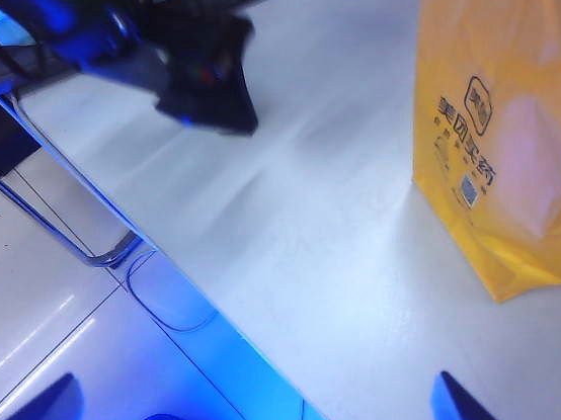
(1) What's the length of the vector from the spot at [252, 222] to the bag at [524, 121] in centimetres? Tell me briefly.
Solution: 19.3 cm or so.
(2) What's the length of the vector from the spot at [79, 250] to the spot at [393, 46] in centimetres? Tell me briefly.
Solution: 97.8 cm or so.
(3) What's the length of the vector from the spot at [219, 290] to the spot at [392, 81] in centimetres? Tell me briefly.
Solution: 19.9 cm or so.
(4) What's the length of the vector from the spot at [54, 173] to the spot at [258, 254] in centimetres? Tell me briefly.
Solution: 133.7 cm or so.
